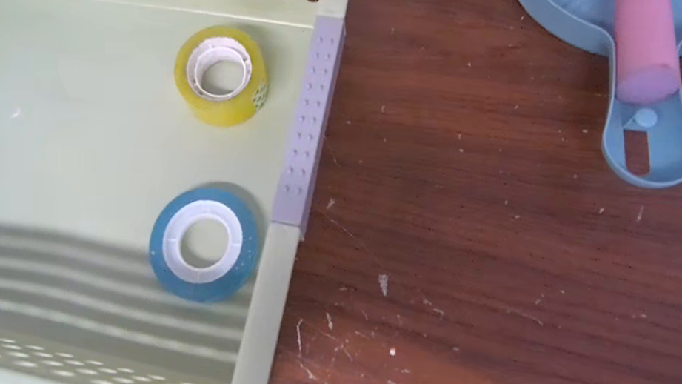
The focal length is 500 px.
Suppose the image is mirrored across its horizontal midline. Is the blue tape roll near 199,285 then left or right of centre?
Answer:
Left.
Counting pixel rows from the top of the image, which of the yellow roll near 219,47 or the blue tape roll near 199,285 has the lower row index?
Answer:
The yellow roll.
